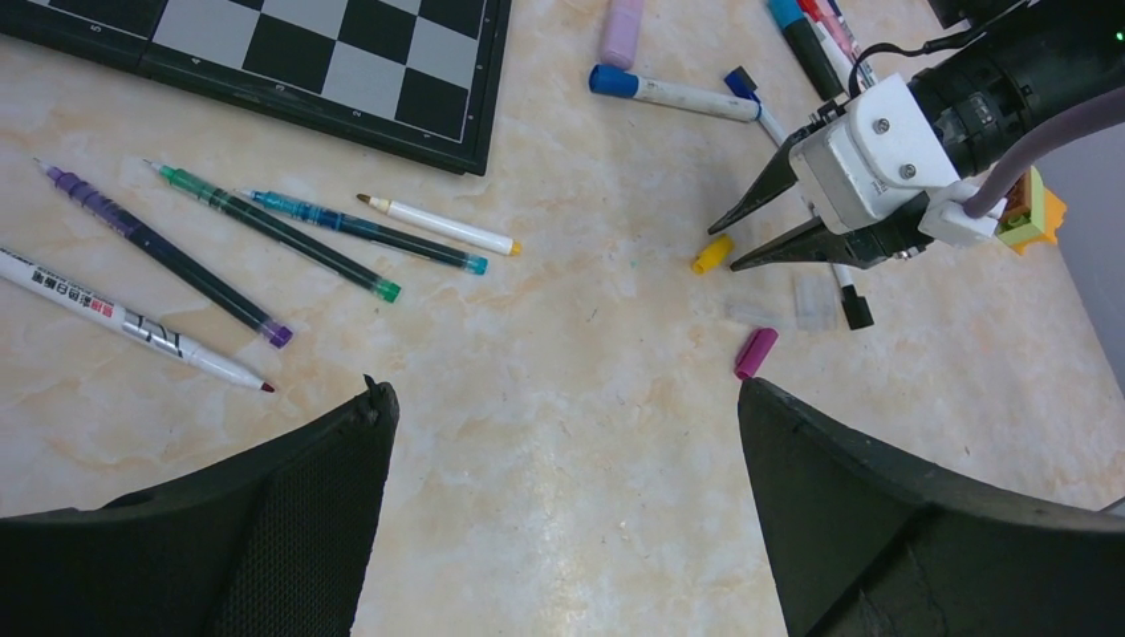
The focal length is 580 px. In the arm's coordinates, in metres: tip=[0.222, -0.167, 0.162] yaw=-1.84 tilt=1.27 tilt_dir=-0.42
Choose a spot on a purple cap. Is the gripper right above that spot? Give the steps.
Purple cap: at (759, 344)
Going straight down, the gripper lands at: (440, 459)
Error right in the image ~ 0.198 m
Error up in the image ~ 0.083 m
Image right, in the arm's axes = (cos(yaw), sin(yaw)) = (cos(-1.84), sin(-1.84)) = (-0.266, -0.964)
Image up, in the arm's axes = (-sin(yaw), cos(yaw)) = (0.964, -0.266)
Move = error right * image right + error up * image up = 0.198 * (-0.266, -0.964) + 0.083 * (0.964, -0.266) = (0.027, -0.213) m
New position = tip + move = (0.222, -0.167) + (0.027, -0.213) = (0.249, -0.380) m
Distance to move = sqrt(0.027**2 + (-0.213)**2) = 0.215 m
Lined up (within 0.02 m)? 0.215 >= 0.02, so no
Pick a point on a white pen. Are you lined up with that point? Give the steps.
White pen: at (443, 226)
Going straight down, the gripper lands at: (440, 459)
Error right in the image ~ -0.011 m
Error up in the image ~ 0.119 m
Image right, in the arm's axes = (cos(yaw), sin(yaw)) = (cos(-1.84), sin(-1.84)) = (-0.266, -0.964)
Image up, in the arm's axes = (-sin(yaw), cos(yaw)) = (0.964, -0.266)
Move = error right * image right + error up * image up = -0.011 * (-0.266, -0.964) + 0.119 * (0.964, -0.266) = (0.118, -0.021) m
New position = tip + move = (0.222, -0.167) + (0.118, -0.021) = (0.340, -0.188) m
Distance to move = sqrt(0.118**2 + (-0.021)**2) = 0.120 m
Lined up (within 0.02 m)? 0.120 >= 0.02, so no
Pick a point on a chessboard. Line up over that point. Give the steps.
Chessboard: at (369, 69)
Going straight down, the gripper lands at: (440, 459)
Error right in the image ~ -0.060 m
Error up in the image ~ 0.191 m
Image right, in the arm's axes = (cos(yaw), sin(yaw)) = (cos(-1.84), sin(-1.84)) = (-0.266, -0.964)
Image up, in the arm's axes = (-sin(yaw), cos(yaw)) = (0.964, -0.266)
Move = error right * image right + error up * image up = -0.060 * (-0.266, -0.964) + 0.191 * (0.964, -0.266) = (0.200, 0.007) m
New position = tip + move = (0.222, -0.167) + (0.200, 0.007) = (0.422, -0.160) m
Distance to move = sqrt(0.200**2 + 0.007**2) = 0.200 m
Lined up already (within 0.02 m)? 0.200 >= 0.02, so no
